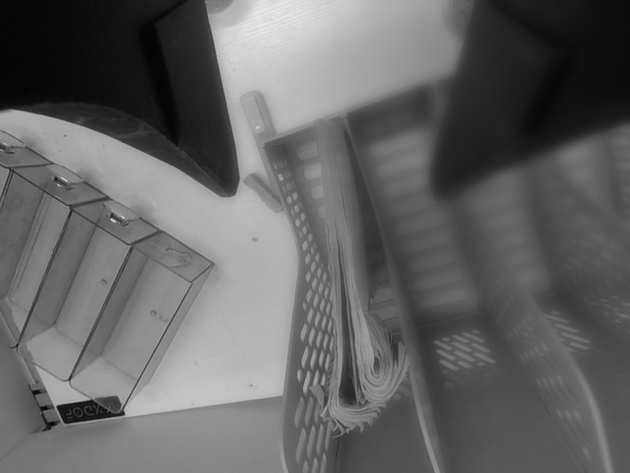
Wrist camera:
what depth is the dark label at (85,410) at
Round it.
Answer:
23 inches
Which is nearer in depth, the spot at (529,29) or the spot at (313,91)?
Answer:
the spot at (529,29)
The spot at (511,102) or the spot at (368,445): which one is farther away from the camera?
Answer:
the spot at (368,445)
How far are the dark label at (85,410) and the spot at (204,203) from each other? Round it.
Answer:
15 inches
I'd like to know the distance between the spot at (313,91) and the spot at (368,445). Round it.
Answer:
14 inches
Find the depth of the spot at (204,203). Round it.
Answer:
19 inches
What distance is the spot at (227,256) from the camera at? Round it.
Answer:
19 inches
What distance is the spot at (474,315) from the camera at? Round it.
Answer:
17 inches
